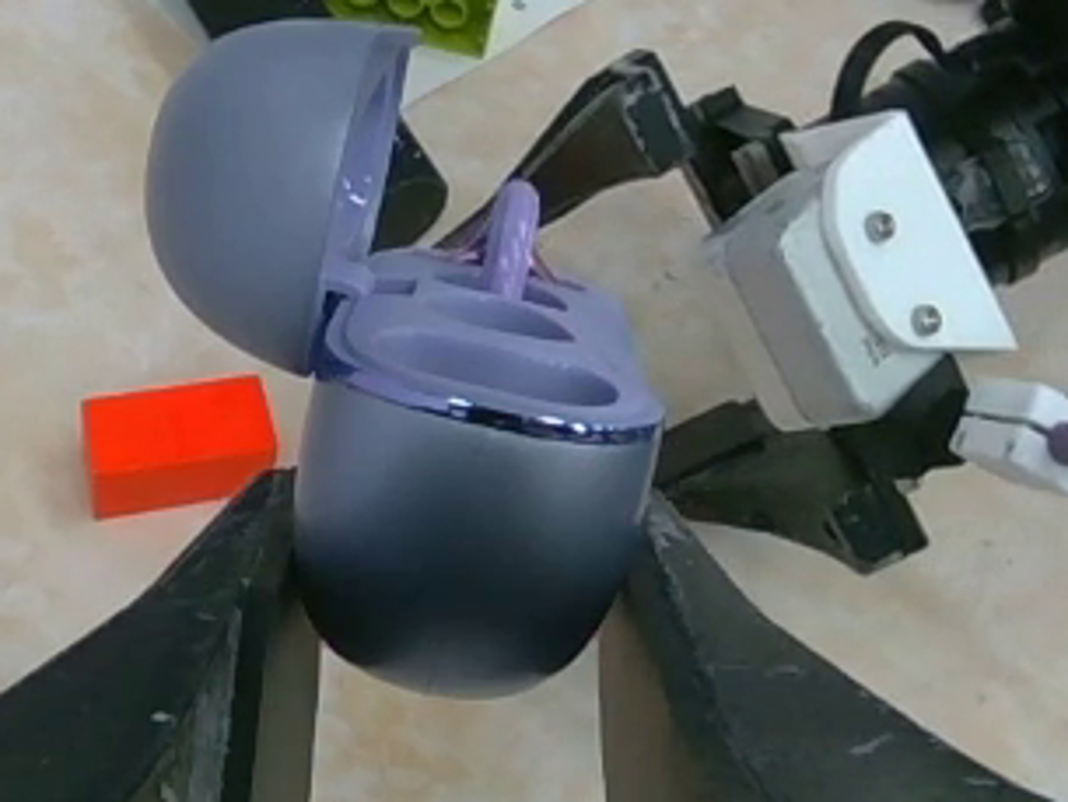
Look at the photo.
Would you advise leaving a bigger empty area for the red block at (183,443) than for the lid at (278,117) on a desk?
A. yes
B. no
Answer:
A.
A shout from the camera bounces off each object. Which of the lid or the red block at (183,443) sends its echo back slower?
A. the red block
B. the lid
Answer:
A.
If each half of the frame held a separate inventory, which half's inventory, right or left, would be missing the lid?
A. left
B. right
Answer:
B.
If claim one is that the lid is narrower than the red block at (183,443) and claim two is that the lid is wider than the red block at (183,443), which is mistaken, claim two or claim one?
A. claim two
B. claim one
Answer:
A.
